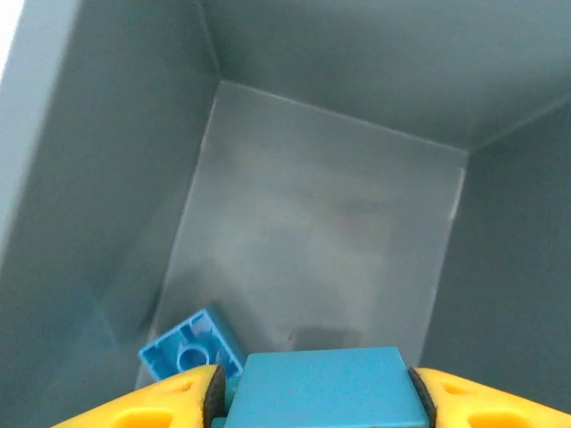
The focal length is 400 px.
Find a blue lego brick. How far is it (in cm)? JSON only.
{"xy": [338, 416], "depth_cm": 6.8}
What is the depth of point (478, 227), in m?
0.17
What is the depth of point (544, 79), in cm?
12.5
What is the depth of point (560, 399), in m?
0.11
